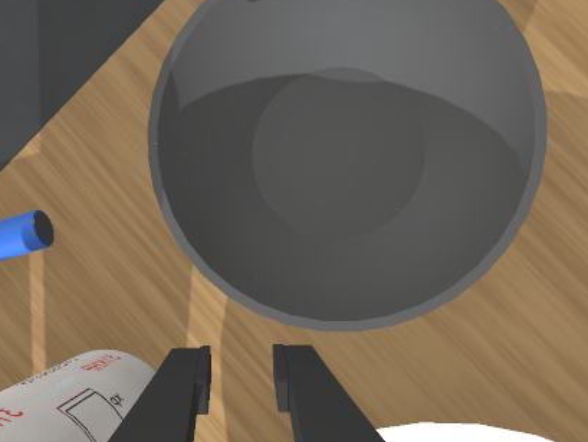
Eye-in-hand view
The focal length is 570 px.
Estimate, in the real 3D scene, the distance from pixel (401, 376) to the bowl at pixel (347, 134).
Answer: Around 8.5 cm
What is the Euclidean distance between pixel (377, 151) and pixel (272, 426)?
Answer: Around 10.3 cm
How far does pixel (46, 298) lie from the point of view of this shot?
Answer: Around 20.7 cm
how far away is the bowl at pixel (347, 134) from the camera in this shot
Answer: Around 19.6 cm
